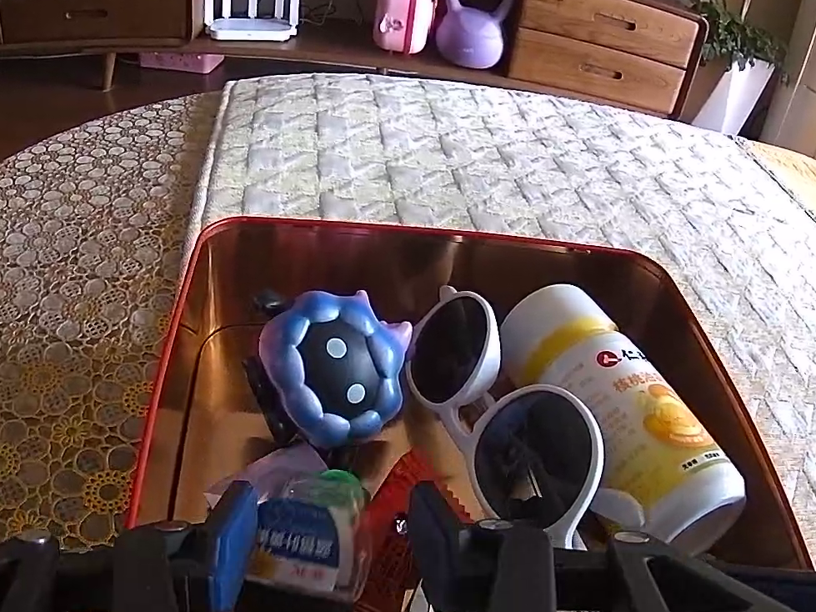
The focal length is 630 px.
Counting sideways only, which of the yellow label at 615,408 or the blue spiky toy ball sits farther from the right side of the frame?
the blue spiky toy ball
To centre the yellow label at 615,408 in the shot, which way should the camera pan, right or left?
right
Suppose a half-photo thumbnail must include the part of the red tin at 166,374. Which half, right or left, should it show?
left
In image coordinates where y increases downward, which object has the smaller y value: the yellow label at 615,408 or the blue-and-white label at 299,541?
the yellow label
